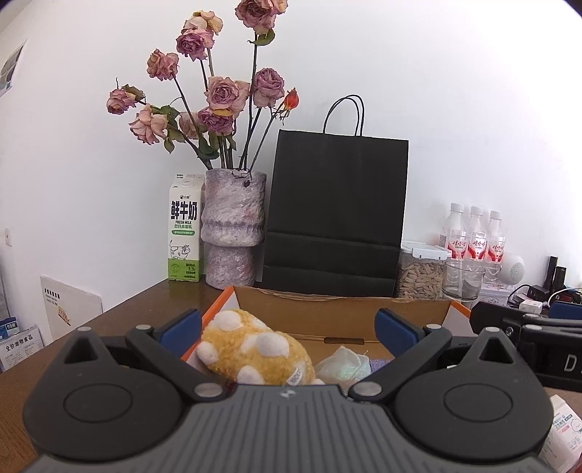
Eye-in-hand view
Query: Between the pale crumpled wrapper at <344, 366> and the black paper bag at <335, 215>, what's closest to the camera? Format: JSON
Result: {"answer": "pale crumpled wrapper"}
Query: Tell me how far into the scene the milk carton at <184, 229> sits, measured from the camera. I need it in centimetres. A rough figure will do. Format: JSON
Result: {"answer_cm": 54}
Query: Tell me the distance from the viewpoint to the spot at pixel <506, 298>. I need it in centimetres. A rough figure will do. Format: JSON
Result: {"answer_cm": 43}
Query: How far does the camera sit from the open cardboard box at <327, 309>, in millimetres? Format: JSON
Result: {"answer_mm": 356}
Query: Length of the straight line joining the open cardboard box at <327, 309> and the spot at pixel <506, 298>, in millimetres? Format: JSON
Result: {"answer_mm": 416}
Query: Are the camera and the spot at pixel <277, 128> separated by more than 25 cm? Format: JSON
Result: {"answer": true}
